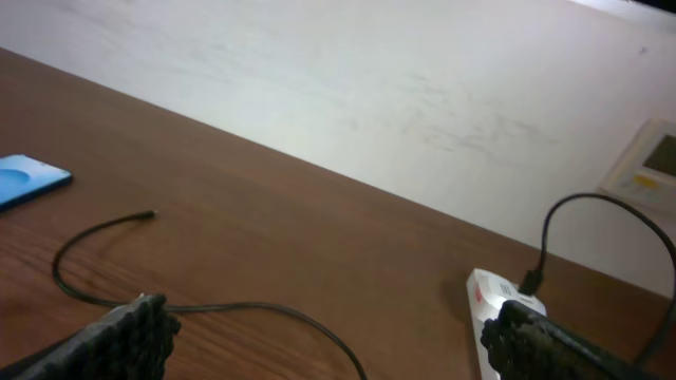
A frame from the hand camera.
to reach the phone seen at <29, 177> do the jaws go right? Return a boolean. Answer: false
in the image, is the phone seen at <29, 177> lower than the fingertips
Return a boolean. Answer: false
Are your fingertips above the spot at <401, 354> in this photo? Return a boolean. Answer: true
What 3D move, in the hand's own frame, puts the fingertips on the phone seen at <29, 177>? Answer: left by 33.7 cm, down by 7.2 cm, forward by 26.9 cm
